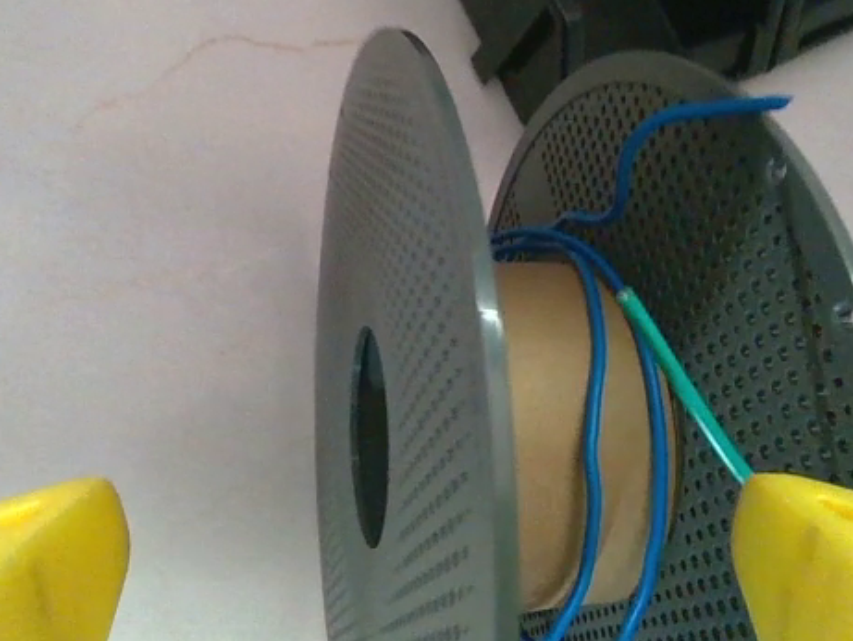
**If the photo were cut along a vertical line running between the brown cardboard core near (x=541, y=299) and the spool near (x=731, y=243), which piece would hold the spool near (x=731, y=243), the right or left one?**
right

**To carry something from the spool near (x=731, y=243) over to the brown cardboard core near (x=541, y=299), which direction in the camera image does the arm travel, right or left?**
left

